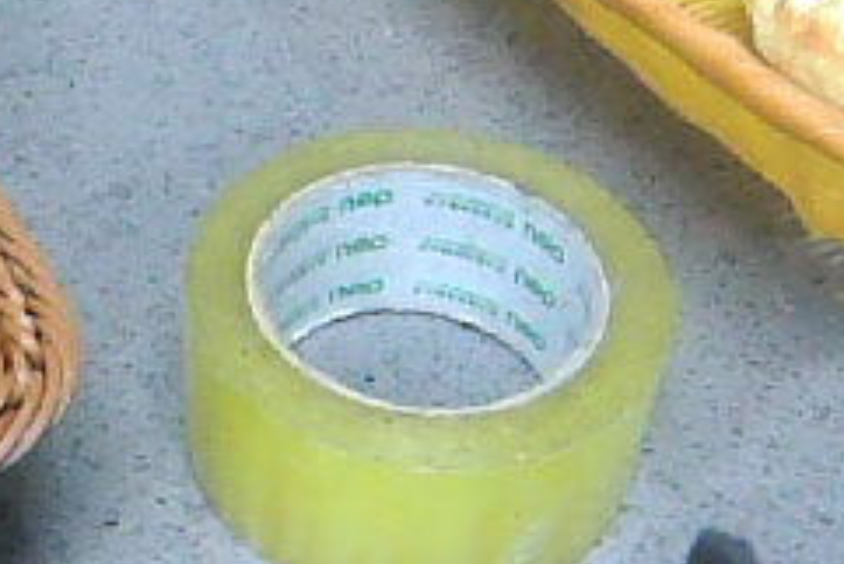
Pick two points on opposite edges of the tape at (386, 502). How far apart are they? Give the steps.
Actual size ≈ 10.2 cm
Edge pixels: (187, 367), (663, 367)
Size in the image = 663 - 187 = 476 px
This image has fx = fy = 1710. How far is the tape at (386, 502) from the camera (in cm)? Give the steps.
Depth = focal length · actual size / size in the image = 1710 · 10.2 / 476 = 36.6 cm
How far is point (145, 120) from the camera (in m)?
0.49
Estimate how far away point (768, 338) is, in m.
0.44
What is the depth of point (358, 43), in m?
0.52
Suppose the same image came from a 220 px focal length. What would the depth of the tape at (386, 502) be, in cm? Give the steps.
Depth = focal length · actual size / size in the image = 220 · 10.2 / 476 = 4.7 cm
